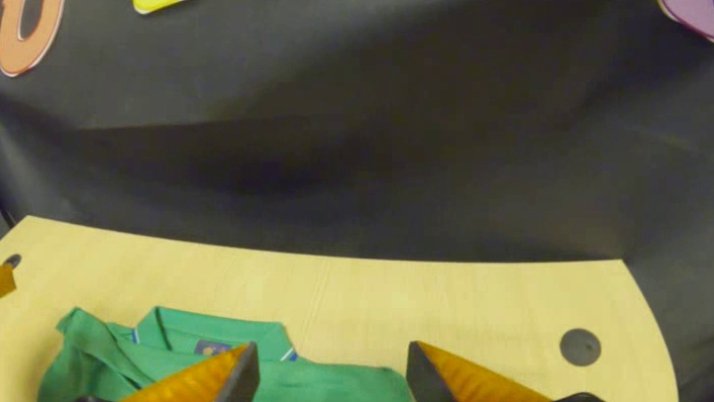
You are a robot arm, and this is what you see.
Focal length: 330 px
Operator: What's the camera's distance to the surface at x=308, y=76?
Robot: Around 27.7 centimeters
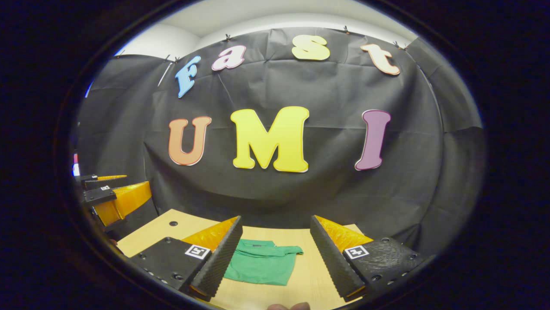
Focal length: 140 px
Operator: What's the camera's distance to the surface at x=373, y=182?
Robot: Around 52.9 centimeters
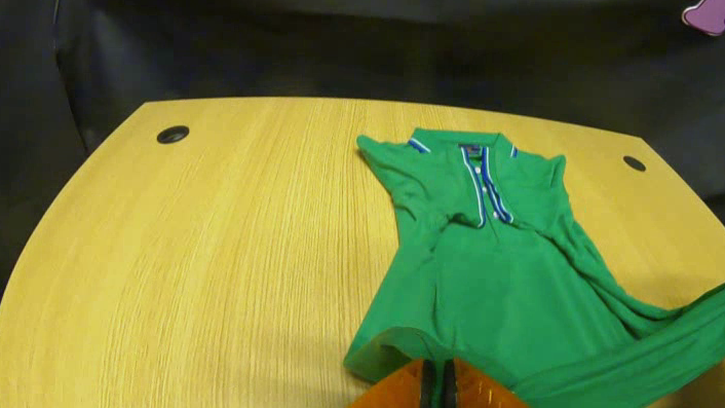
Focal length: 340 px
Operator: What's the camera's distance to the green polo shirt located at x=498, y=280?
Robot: Around 22.9 centimeters
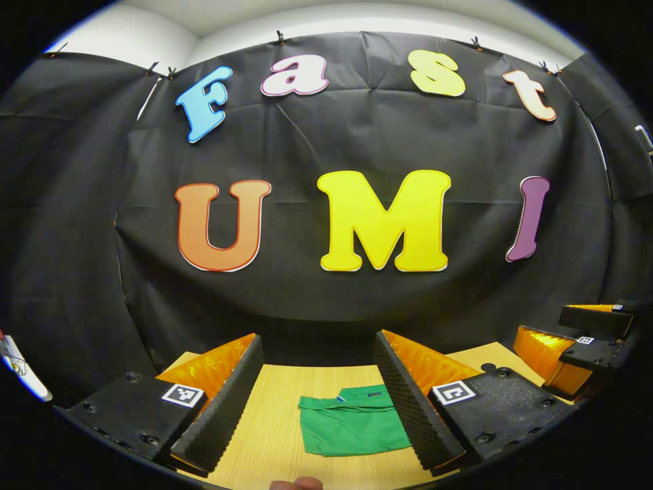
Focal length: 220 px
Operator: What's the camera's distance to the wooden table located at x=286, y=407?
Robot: Around 36.0 centimeters
